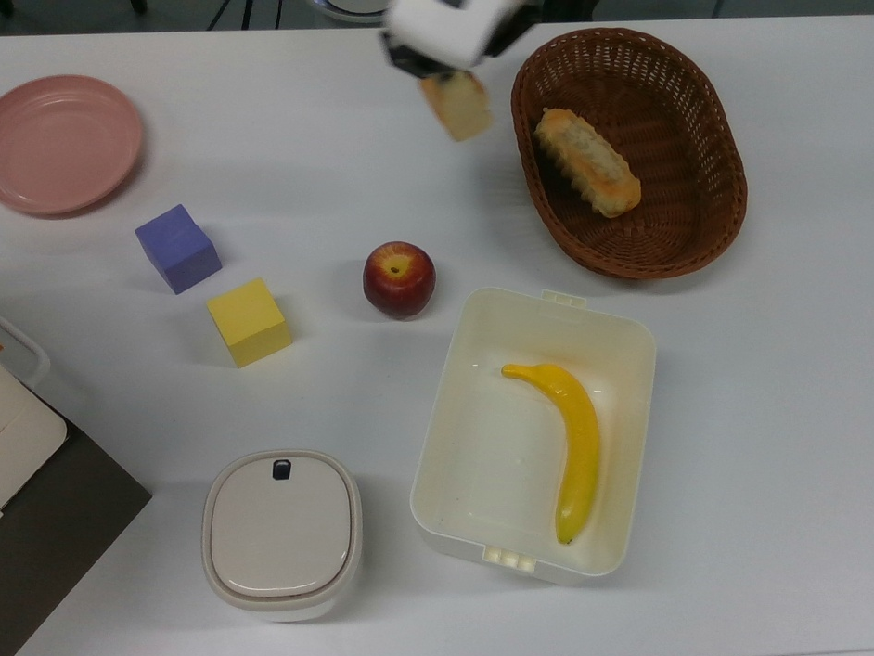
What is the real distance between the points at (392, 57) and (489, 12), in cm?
13.8
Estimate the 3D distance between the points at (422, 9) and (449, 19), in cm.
1.8
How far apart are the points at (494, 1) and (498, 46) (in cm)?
17.0
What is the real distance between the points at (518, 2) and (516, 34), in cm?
13.4
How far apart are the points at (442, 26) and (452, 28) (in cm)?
0.7
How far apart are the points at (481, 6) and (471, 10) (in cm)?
0.6
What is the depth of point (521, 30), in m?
0.66
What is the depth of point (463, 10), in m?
0.52
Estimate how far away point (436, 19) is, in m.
0.52
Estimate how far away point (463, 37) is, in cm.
52.0
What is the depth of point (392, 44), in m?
0.64
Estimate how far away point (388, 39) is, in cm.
64.1
